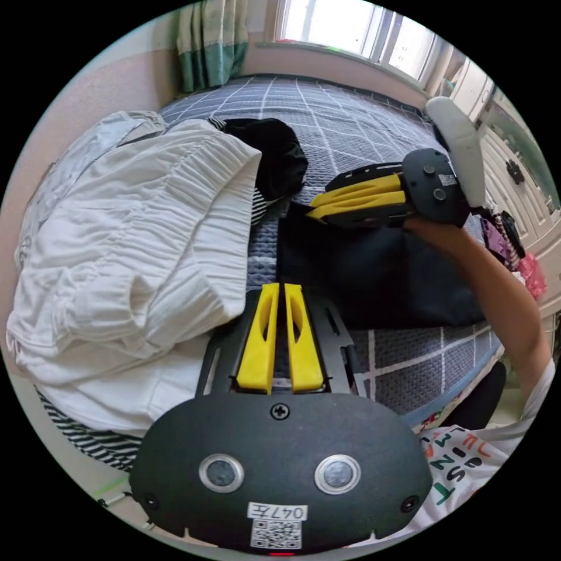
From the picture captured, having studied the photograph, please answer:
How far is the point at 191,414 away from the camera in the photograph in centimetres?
4.2

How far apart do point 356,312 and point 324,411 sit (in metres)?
0.189

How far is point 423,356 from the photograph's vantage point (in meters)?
0.206

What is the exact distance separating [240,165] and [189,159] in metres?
0.059

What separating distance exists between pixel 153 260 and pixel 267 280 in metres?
0.147

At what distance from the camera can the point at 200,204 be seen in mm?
139

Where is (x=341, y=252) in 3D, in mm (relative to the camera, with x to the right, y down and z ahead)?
(88, -48, 232)

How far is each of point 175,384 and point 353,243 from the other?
26.8 centimetres

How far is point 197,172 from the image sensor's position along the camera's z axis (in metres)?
0.134

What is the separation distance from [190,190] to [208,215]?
32 mm

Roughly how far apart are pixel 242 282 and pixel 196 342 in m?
0.060

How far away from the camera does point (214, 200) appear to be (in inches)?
6.03

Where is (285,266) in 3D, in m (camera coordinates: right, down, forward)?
(0.005, -0.025, 0.223)

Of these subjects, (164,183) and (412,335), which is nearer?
(164,183)

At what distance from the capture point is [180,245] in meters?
0.113

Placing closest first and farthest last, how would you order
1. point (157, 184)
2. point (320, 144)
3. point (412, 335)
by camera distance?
point (157, 184) → point (412, 335) → point (320, 144)

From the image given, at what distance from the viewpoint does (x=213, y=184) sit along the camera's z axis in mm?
146

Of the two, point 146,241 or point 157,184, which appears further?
point 157,184

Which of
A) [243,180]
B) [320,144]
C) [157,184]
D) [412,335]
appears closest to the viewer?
[157,184]

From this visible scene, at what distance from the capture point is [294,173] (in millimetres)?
245

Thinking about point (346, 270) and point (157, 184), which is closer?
point (157, 184)

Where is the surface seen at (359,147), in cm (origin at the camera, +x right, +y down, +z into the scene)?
(23.6, -41.8, 36.2)

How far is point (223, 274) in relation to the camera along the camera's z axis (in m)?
0.130
